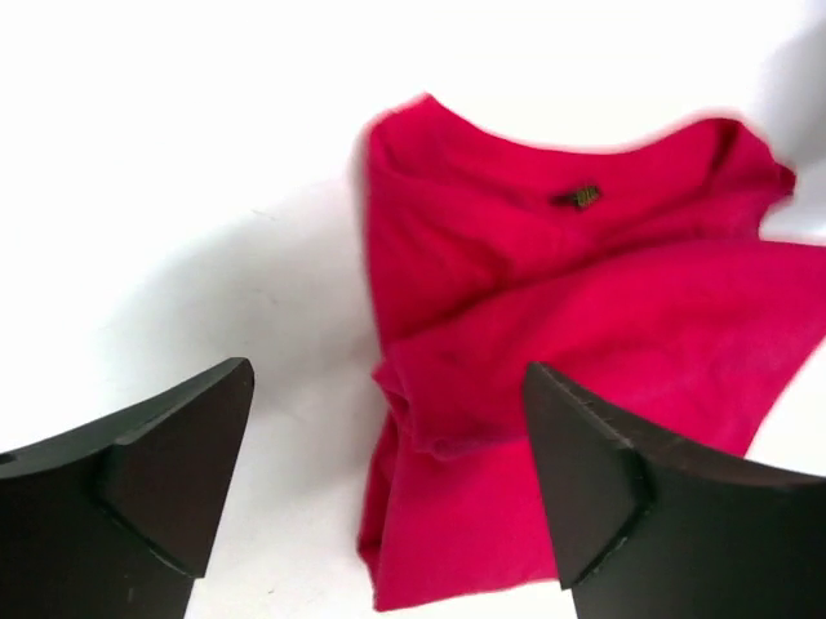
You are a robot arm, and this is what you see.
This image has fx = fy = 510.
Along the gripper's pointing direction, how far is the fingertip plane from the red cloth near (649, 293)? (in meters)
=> Looks like 0.062 meters.
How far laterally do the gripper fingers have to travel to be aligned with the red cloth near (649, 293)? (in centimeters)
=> 11.0 centimeters right to line up with the red cloth near (649, 293).
